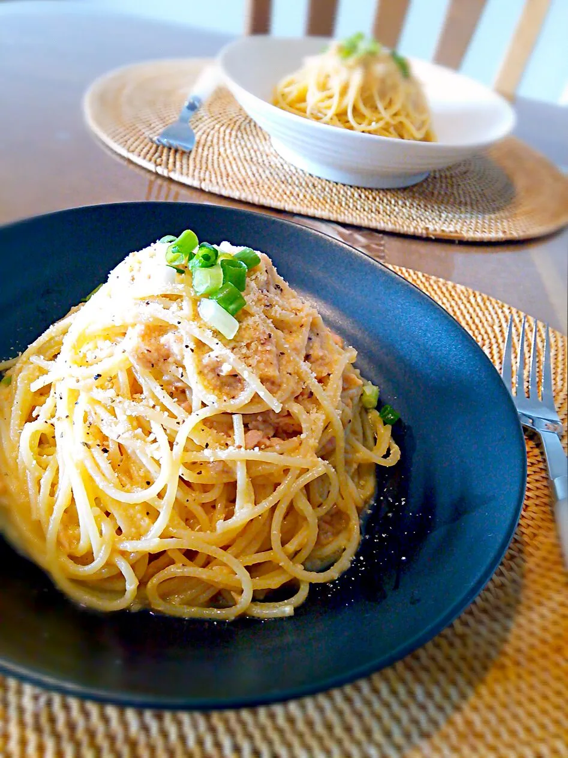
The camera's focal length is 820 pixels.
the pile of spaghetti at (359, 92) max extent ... 4.8 inches.
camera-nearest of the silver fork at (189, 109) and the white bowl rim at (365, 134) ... The white bowl rim.
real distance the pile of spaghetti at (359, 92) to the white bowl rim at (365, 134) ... 5.3 inches.
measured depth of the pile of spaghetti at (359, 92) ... 26.4 inches.
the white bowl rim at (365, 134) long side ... 8.3 inches.
